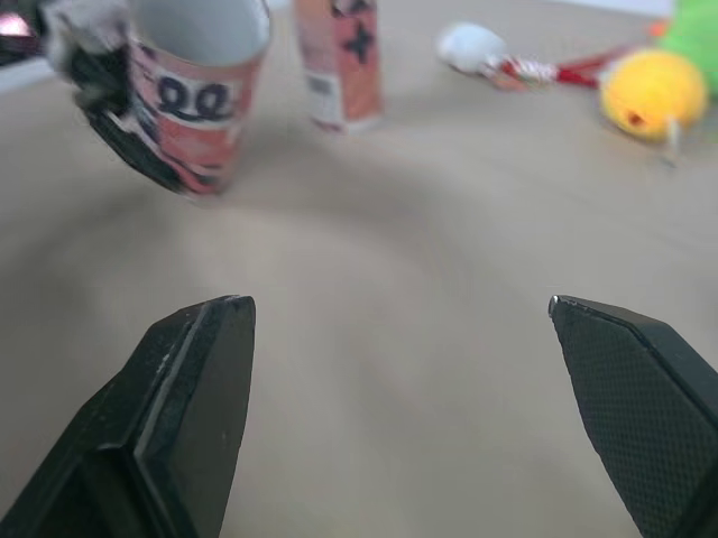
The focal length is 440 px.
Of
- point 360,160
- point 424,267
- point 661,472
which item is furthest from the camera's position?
point 360,160

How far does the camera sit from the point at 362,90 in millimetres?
362

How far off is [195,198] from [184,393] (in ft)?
0.912

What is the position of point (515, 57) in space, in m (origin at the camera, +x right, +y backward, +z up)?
(0.156, -0.441, 0.215)

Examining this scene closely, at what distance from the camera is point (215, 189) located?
318 mm

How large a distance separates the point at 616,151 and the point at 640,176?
0.032 m

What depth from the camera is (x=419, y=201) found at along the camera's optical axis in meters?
0.285

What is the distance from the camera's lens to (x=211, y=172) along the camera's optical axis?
0.989 feet

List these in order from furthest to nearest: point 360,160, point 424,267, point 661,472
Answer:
1. point 360,160
2. point 424,267
3. point 661,472

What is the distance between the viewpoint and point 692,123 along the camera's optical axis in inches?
12.24

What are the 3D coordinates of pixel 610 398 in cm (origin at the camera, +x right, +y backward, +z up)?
(4.5, -7.9, -2.3)

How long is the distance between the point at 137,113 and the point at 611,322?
0.291 metres

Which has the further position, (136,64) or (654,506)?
(136,64)

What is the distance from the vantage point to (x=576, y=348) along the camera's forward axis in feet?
0.305

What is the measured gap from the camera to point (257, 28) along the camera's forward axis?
24.7 centimetres

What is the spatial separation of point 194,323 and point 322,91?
1.089 ft

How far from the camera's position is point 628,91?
0.312 m

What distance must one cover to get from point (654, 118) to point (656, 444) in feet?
1.037

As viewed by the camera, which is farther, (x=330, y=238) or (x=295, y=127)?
(x=295, y=127)

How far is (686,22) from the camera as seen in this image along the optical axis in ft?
1.114

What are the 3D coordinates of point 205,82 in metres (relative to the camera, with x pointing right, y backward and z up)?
(-0.087, -0.241, 0.104)

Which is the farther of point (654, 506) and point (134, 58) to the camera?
point (134, 58)

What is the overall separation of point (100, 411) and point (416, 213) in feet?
0.774
